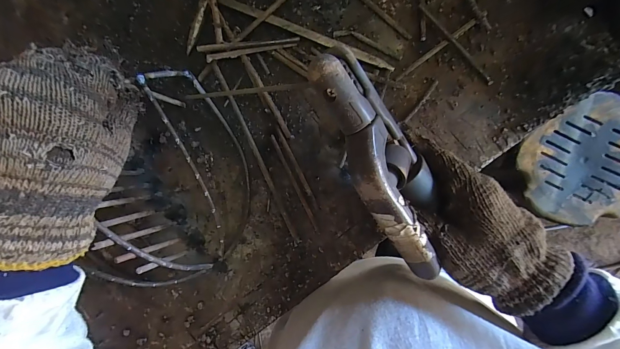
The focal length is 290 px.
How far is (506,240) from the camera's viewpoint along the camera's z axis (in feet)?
0.71

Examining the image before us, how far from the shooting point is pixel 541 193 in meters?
0.72

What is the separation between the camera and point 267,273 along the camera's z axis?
1.100 ft

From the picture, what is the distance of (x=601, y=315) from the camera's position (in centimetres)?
20.7

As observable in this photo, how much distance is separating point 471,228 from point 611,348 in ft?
0.41

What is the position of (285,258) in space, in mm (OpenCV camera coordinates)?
(-28, 95, 333)

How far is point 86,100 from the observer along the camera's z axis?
0.622 ft

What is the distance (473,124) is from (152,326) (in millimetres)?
431

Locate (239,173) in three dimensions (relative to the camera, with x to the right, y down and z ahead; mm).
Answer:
(-82, -1, 339)

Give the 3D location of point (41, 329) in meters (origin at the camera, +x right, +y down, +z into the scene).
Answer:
(-0.172, 0.099, 0.188)

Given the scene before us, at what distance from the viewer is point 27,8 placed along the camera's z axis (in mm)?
354

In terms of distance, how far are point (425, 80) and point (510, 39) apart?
3.51 inches

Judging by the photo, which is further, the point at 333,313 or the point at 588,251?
the point at 588,251

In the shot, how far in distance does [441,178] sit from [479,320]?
0.11 meters

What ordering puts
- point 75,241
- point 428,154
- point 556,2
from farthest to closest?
point 556,2 > point 428,154 > point 75,241

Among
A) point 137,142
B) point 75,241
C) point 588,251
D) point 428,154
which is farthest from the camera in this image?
point 588,251

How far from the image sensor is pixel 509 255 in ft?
0.70

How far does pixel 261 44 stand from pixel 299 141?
109 mm

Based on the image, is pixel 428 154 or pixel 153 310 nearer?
pixel 428 154

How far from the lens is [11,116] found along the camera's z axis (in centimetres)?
16.7

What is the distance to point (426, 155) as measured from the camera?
9.56 inches

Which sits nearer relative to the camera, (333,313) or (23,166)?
(23,166)

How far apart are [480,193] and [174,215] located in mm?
316
